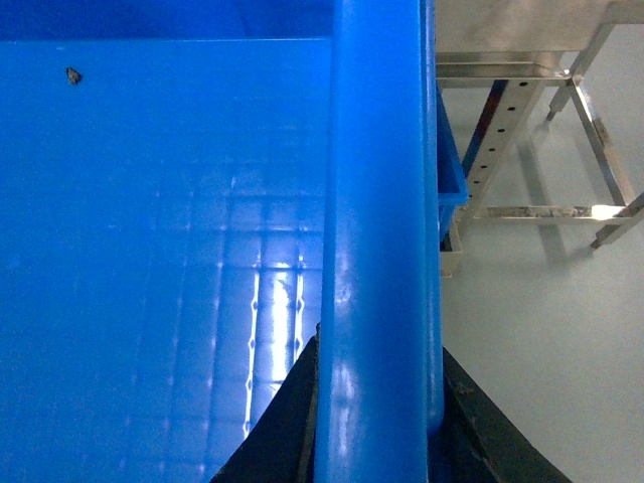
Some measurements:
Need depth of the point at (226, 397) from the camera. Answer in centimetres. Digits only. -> 21.2
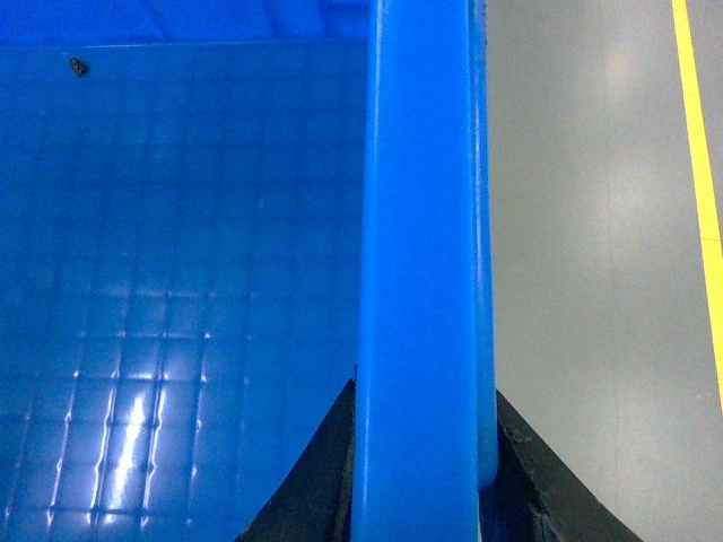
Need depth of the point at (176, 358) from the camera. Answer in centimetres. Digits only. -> 22.7
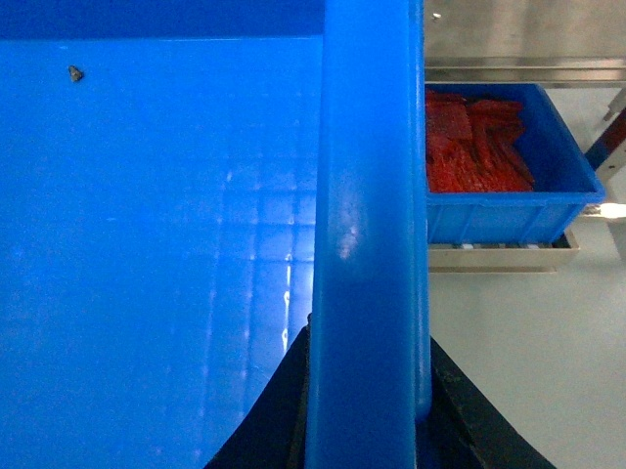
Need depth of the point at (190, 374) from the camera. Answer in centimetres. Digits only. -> 21.6
